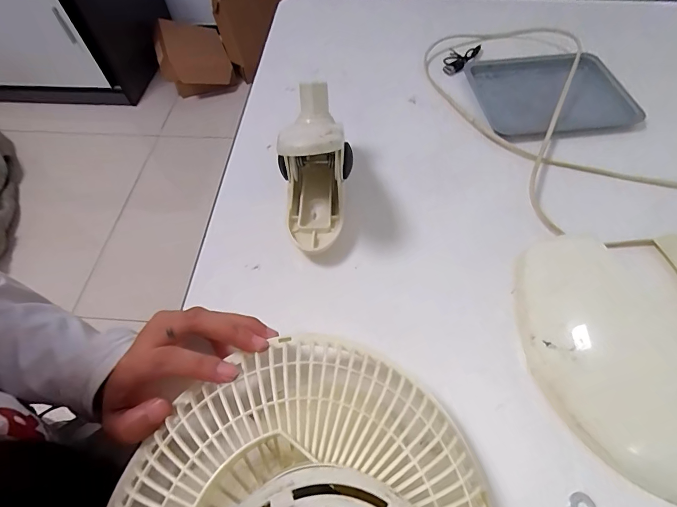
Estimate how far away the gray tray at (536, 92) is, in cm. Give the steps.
Edge pixels: (465, 69), (645, 117)
True size ≈ 21.7 cm
Apparent size = √((645 - 465)² + (117 - 69)²) = 186 px
Focal length ≈ 360 px
Distance = focal length · true size / apparent size = 360 · 21.7 / 186 = 42.0 cm
